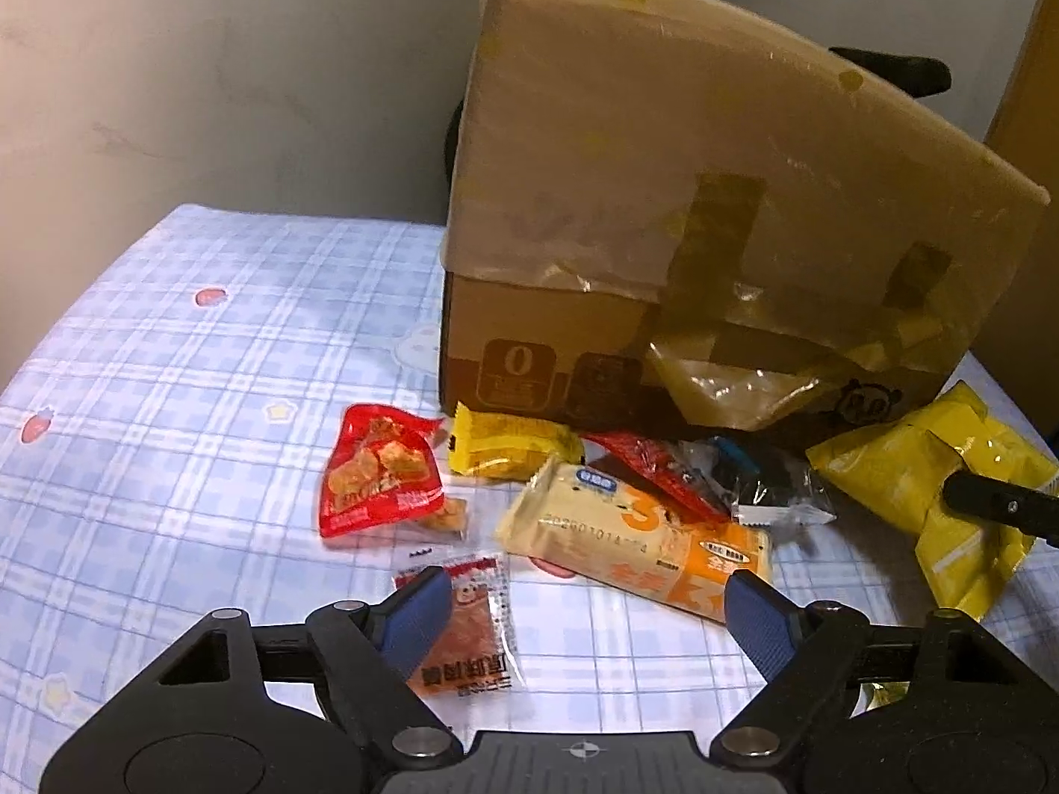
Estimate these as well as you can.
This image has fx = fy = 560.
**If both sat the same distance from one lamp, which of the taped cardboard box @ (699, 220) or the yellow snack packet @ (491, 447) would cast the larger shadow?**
The taped cardboard box.

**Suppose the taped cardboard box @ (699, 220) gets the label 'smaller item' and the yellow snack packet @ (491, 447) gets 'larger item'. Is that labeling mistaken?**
Yes.

